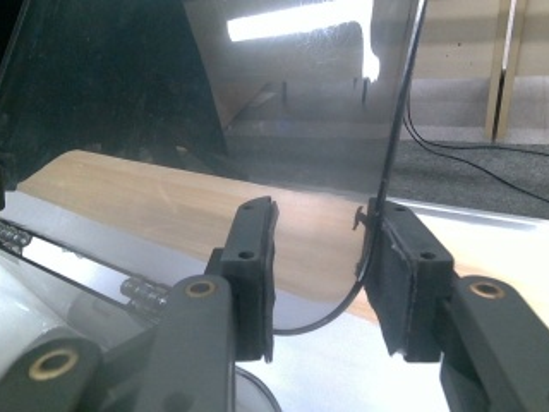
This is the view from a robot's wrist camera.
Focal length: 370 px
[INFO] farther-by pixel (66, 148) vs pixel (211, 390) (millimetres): 150
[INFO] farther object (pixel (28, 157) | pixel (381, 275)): pixel (28, 157)
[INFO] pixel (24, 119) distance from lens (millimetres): 206
